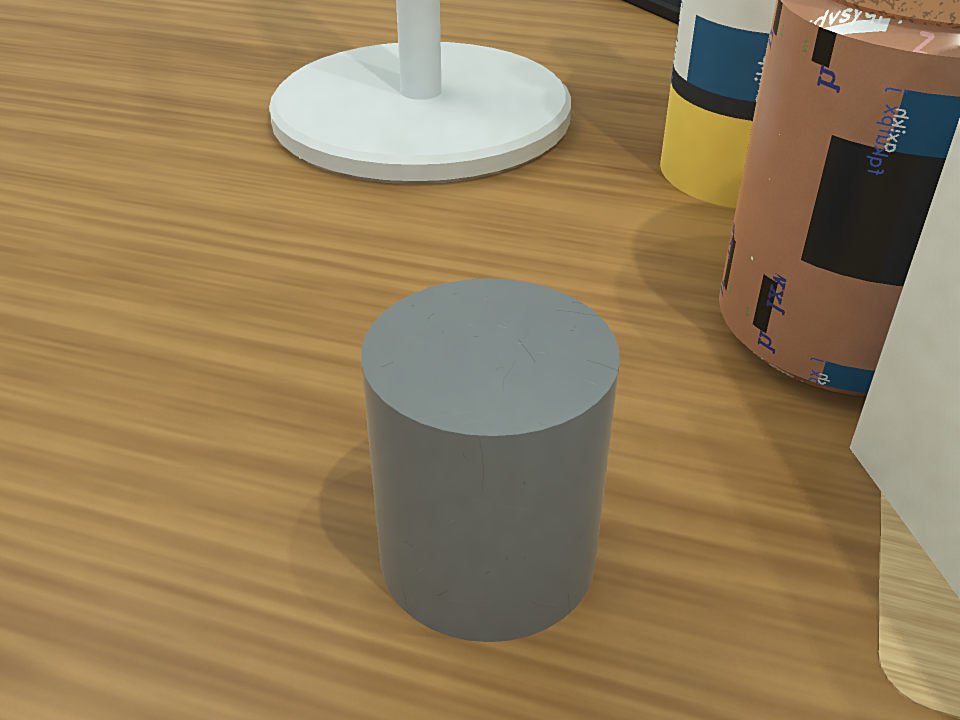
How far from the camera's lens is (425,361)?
20.9 centimetres

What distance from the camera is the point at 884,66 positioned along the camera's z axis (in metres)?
0.241

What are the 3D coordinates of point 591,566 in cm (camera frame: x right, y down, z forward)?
(2.8, 5.3, 24.0)

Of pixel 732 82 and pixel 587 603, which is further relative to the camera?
pixel 732 82

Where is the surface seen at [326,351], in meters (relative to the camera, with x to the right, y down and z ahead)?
(-0.053, -0.003, 0.324)

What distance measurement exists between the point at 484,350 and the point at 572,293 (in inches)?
5.79

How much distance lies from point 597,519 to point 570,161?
249 mm

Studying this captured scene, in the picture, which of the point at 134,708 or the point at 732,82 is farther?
the point at 732,82

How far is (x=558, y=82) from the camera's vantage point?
481 mm

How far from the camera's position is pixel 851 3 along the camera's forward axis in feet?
0.799

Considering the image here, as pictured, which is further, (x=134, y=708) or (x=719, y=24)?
(x=719, y=24)

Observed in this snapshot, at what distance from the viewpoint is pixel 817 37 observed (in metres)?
0.252

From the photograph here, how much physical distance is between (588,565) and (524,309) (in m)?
0.067

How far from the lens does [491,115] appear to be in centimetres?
44.8

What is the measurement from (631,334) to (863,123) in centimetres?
11.0

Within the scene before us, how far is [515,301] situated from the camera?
8.95 inches

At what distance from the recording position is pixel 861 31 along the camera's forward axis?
242 millimetres
